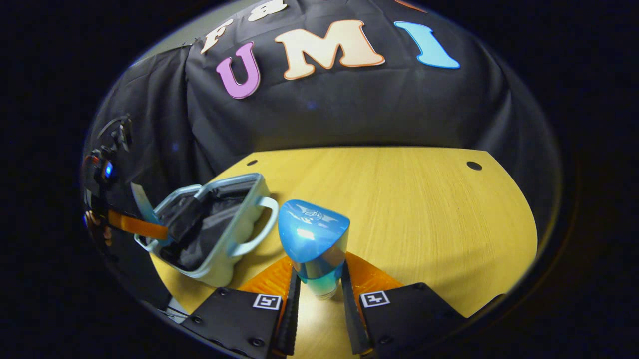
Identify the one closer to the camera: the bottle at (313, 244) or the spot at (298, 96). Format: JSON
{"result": "bottle at (313, 244)"}
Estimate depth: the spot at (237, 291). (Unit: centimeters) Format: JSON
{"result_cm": 6.0}
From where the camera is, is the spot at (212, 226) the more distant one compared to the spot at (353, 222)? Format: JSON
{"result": true}
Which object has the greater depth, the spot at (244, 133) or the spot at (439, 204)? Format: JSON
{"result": "spot at (244, 133)"}
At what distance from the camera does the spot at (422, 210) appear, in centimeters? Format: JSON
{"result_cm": 24.7}
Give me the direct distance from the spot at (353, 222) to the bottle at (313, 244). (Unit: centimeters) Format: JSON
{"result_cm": 22.1}
